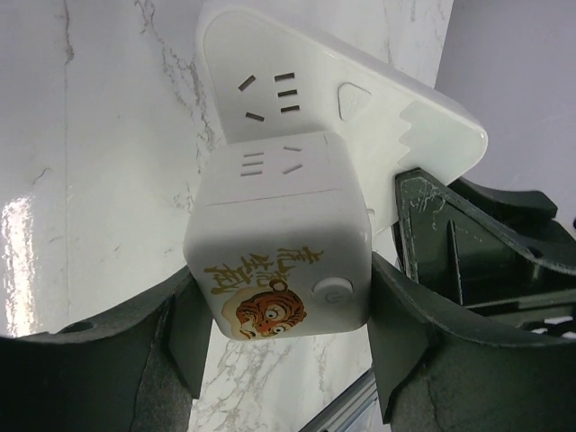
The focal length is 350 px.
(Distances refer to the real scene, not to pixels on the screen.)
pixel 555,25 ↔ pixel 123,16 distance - 595 mm
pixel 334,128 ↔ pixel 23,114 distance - 150 mm
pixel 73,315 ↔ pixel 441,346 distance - 220 mm
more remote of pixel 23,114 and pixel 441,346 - pixel 23,114
